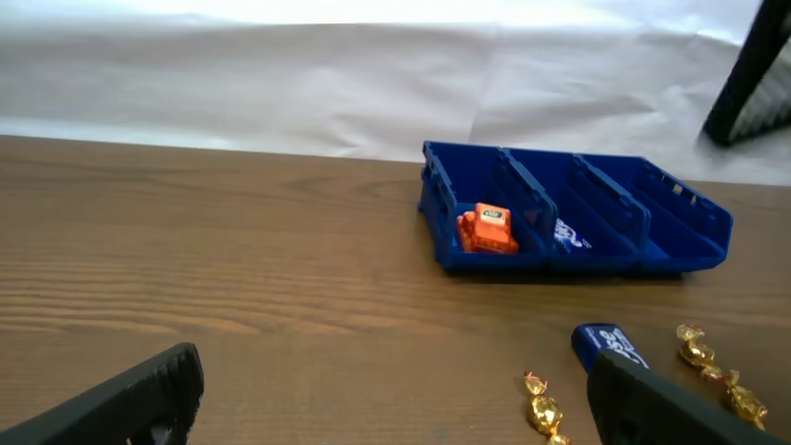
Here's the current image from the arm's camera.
hand lateral shift for the blue-wrapped candy located at (571, 233):
194 mm to the right
the orange candy located at (487, 229) side-to-side offset:
81 mm to the right
